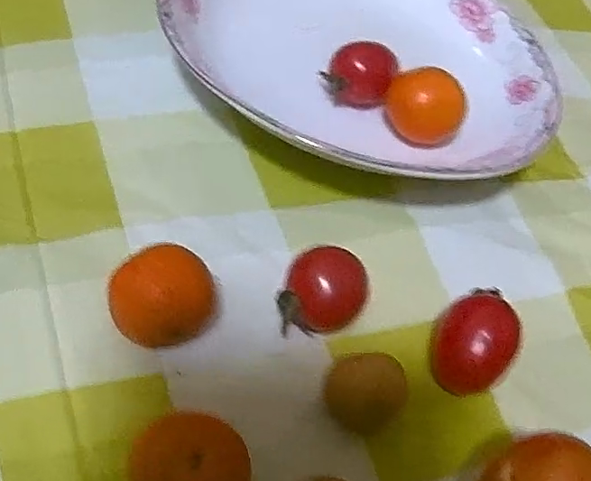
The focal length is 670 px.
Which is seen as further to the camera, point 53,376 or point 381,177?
point 381,177

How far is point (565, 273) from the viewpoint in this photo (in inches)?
10.89

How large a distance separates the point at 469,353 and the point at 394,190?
0.09 m

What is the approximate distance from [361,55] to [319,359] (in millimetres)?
133

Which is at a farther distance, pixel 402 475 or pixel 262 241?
pixel 262 241

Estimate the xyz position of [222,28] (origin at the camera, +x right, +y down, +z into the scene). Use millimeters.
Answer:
(-30, -98, 298)

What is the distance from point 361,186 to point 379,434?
0.345ft

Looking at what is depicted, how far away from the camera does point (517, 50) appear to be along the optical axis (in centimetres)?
32.0

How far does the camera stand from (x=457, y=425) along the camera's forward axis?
221mm

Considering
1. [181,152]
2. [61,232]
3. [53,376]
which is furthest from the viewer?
[181,152]

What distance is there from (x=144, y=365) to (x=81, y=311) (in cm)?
2.8

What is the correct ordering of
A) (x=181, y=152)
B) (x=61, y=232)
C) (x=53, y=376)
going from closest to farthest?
(x=53, y=376) → (x=61, y=232) → (x=181, y=152)

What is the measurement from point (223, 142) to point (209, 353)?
0.315 feet

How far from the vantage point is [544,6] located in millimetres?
406

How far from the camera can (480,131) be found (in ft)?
0.98

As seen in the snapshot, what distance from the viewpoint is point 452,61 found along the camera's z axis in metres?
0.33

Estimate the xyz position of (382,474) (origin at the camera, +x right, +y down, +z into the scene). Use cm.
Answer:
(2.9, 7.2, 20.3)

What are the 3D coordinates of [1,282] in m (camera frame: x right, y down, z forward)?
(-0.096, 0.011, 0.207)

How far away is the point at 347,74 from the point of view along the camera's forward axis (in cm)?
27.8

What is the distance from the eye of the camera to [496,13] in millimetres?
331

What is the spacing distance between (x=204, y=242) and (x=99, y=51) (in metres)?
0.11

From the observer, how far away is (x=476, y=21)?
1.101 ft
